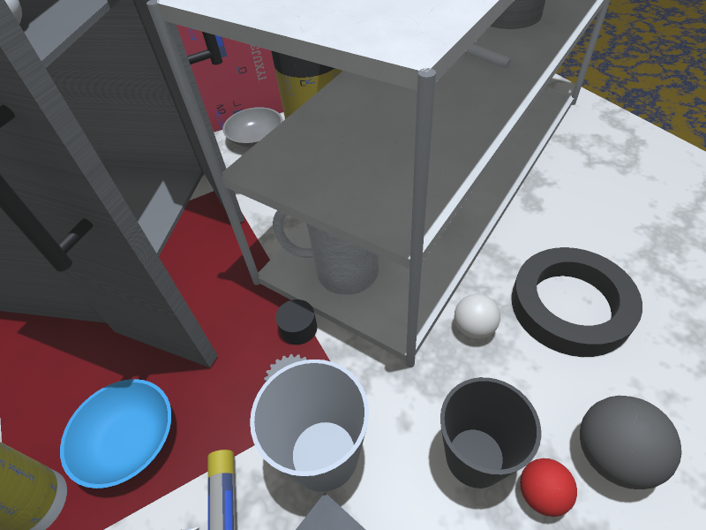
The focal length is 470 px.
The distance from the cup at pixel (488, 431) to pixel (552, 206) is 29.9 cm.
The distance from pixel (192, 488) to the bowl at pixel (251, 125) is 50.3 cm.
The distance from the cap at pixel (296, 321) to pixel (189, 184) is 28.7 cm.
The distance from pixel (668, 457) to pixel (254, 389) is 33.2 cm.
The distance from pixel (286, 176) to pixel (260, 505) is 26.9 cm.
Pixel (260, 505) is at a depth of 37.8 cm.
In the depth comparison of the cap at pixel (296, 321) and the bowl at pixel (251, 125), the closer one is the cap.
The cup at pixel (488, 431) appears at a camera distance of 39.5 cm.
